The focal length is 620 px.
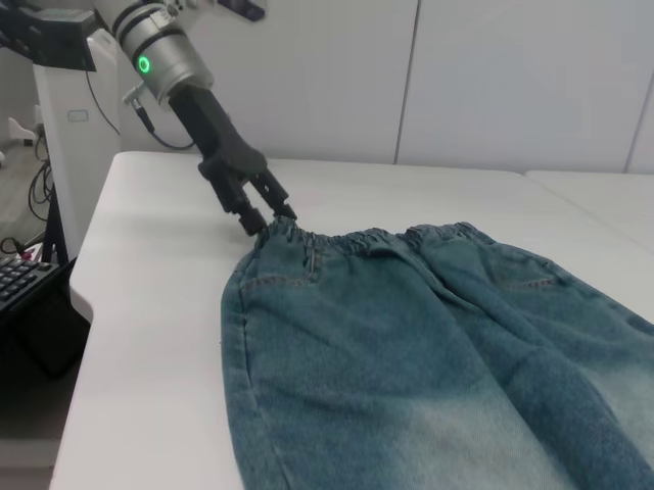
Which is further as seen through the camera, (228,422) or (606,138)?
(606,138)

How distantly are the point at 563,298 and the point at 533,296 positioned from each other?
26mm

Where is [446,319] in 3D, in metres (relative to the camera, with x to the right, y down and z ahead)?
(0.087, 0.057, 0.483)

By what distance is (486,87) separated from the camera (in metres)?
0.930

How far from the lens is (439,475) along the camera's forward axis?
1.121ft

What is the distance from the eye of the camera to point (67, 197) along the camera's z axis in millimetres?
1713

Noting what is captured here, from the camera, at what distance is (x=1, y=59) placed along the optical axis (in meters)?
3.173

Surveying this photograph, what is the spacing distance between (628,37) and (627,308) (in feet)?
1.848

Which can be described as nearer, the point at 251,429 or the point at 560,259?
the point at 251,429

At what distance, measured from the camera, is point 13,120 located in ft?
10.885

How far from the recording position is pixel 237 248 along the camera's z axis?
1.983 ft

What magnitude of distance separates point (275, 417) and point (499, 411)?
0.467 ft

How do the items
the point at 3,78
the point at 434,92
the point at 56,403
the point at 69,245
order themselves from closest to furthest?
the point at 56,403, the point at 434,92, the point at 69,245, the point at 3,78

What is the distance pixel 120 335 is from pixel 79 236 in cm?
144.5

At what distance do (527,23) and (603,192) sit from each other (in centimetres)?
26.7

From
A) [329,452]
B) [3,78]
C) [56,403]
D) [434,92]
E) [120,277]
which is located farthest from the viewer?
[3,78]

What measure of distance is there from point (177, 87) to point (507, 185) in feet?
1.759

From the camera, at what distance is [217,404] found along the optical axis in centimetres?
37.9

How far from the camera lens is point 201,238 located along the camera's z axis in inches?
24.30

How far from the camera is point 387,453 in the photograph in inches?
13.93

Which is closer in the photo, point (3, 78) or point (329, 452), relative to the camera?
point (329, 452)

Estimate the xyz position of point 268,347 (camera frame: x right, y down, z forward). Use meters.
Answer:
(-0.046, 0.072, 0.437)

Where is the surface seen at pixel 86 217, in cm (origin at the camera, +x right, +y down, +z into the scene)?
(-69.1, -8.0, 173.9)
